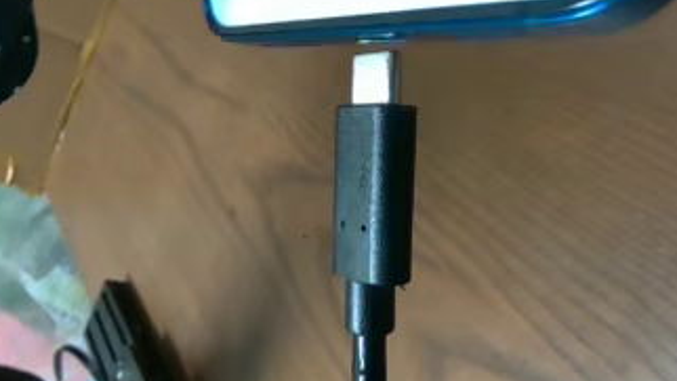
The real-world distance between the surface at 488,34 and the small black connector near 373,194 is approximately 1in.
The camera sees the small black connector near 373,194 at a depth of 3in.
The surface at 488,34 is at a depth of 3in.
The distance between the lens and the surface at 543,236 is 12in.
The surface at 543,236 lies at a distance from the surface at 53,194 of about 29in.
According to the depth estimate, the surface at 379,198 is 3in from the camera.
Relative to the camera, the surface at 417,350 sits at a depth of 13in.
